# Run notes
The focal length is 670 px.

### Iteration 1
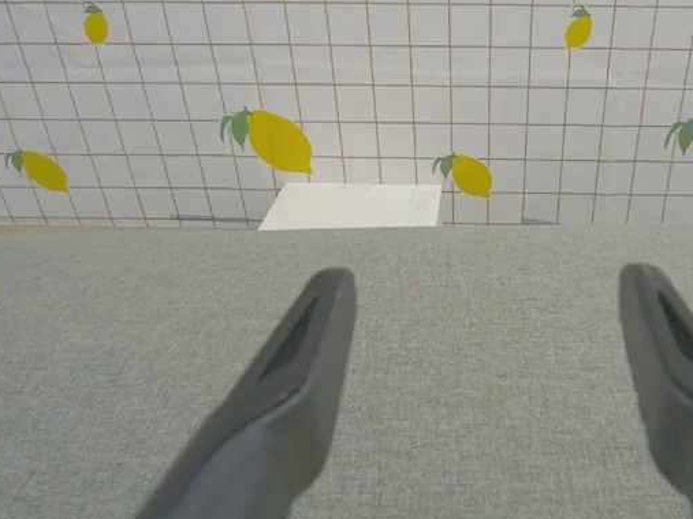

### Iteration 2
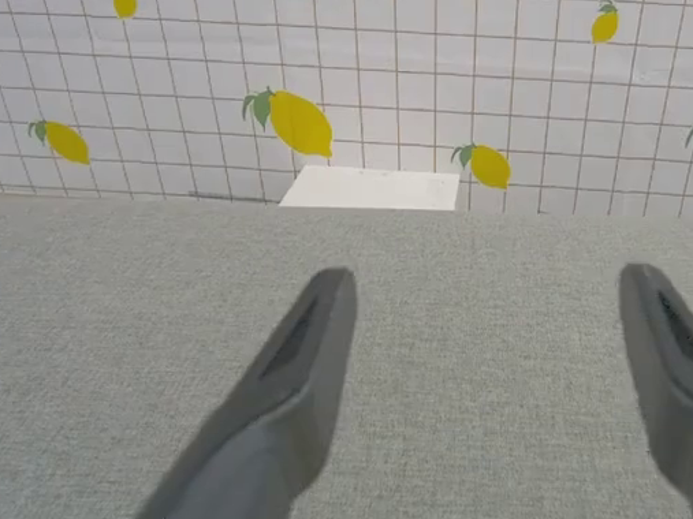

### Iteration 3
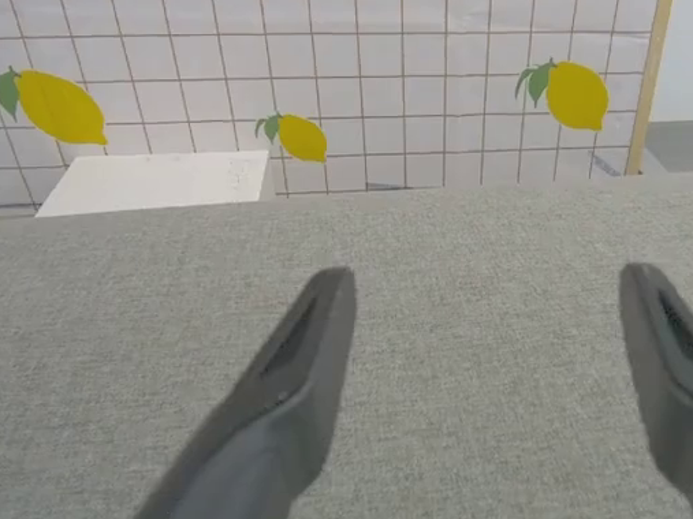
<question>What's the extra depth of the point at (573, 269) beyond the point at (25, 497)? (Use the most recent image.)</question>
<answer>6.2 cm</answer>
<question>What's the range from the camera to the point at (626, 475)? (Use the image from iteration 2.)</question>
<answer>22.2 cm</answer>
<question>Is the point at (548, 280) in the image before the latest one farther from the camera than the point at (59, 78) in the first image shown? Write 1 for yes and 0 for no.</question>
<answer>0</answer>
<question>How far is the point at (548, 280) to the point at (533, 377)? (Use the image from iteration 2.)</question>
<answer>7.4 cm</answer>
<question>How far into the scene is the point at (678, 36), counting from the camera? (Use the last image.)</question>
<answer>89.1 cm</answer>
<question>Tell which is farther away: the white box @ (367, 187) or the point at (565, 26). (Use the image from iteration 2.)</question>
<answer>The white box @ (367, 187)</answer>
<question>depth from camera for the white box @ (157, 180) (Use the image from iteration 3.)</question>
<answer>79.2 cm</answer>
